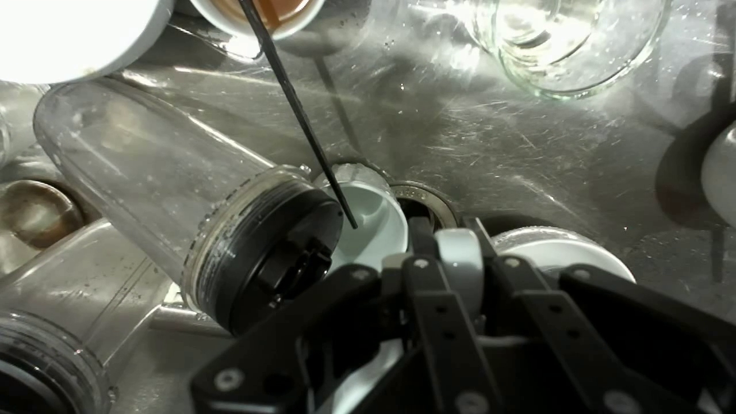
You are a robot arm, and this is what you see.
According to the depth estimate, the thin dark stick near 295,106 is 272 mm from the camera.
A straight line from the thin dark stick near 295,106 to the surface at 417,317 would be 206 mm long.
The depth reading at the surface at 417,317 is 96 mm.
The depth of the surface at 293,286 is 234 mm.
